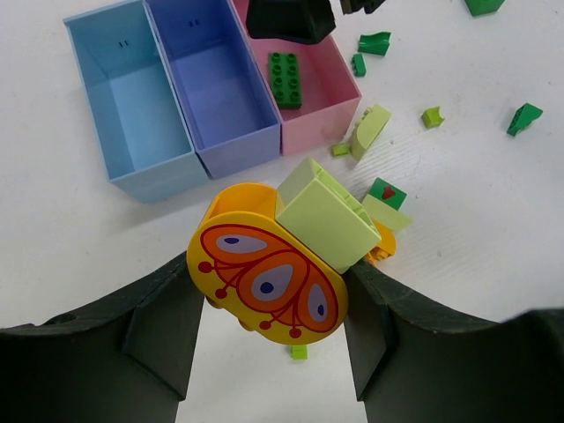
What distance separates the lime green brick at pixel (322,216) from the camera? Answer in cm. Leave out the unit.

11.1

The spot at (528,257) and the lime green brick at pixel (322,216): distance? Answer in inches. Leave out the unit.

12.7

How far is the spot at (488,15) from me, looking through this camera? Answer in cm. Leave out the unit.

40.4

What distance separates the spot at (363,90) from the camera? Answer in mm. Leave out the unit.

378

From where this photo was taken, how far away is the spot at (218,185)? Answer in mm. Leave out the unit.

349

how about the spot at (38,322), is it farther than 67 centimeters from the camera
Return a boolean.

false

